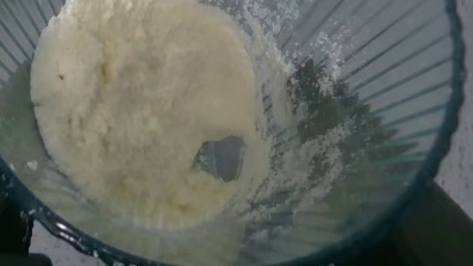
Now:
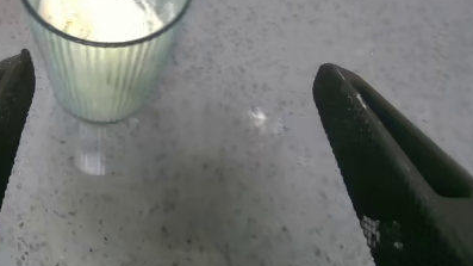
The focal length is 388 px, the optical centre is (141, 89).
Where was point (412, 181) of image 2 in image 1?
on the gripper
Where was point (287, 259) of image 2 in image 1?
out of view
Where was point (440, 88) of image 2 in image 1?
out of view
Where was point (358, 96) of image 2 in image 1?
on the gripper
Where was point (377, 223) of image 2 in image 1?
on the gripper
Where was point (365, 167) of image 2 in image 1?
on the gripper
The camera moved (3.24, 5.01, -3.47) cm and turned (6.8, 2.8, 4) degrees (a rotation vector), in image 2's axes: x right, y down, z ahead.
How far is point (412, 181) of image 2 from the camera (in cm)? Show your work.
In image 1: it moves with the camera, so can't triangulate
Estimated depth: about 7.8 cm
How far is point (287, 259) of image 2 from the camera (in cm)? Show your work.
In image 1: out of view, so can't triangulate
Estimated depth: about 23.9 cm
